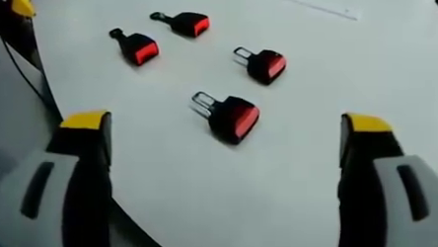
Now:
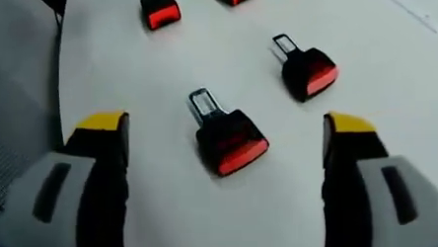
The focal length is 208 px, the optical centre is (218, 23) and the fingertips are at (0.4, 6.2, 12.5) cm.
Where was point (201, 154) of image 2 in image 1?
[214, 134]
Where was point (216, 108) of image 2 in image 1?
[214, 100]
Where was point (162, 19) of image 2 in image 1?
[145, 55]
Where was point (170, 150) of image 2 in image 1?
[189, 139]
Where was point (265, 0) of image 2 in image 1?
[217, 29]
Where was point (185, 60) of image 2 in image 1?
[174, 80]
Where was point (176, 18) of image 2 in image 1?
[155, 53]
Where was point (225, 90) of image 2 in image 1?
[212, 89]
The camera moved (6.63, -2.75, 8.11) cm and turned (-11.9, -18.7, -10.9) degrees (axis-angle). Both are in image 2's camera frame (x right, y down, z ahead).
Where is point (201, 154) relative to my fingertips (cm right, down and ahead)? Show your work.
In image 1: (214, 134)
Lens distortion: noticeable, but triangulation still works here
With the camera's turn undone = (214, 134) rotated by (11.9, 18.7, 10.9) degrees = (265, 90)
Shift in x = 265 - 201 = 64 px
Pixels from centre = 265 - 218 = 47 px
Depth = (focal length * move right - pixels from centre * move ahead) / shift = (208 * 6.63 - 47 * 8.11) / 64 = (1379.04 - 381.17) / 64 = 997.87 / 64 = 15.6 cm
Right of the camera ~ -1.4 cm
Down from the camera ~ 11.4 cm
Offset = (right, down, depth) - fingertips = (-1.4, 11.4, 15.6) - (0.4, 6.2, 12.5) = (-1.8, 5.2, 3.1) cm
Between the fingers? no
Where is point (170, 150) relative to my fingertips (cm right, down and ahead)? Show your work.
In image 1: (189, 139)
Lens distortion: noticeable, but triangulation still works here
With the camera's turn undone = (189, 139) rotated by (11.9, 18.7, 10.9) degrees = (241, 86)
Shift in x = 241 - 170 = 71 px
Pixels from centre = 241 - 218 = 23 px
Depth = (focal length * move right - pixels from centre * move ahead) / shift = (208 * 6.63 - 23 * 8.11) / 71 = (1379.04 - 186.53) / 71 = 1192.51 / 71 = 16.8 cm
Right of the camera ~ -4.6 cm
Down from the camera ~ 12.1 cm
Offset = (right, down, depth) - fingertips = (-4.6, 12.1, 16.8) - (0.4, 6.2, 12.5) = (-5.0, 5.9, 4.3) cm
Between the fingers? no
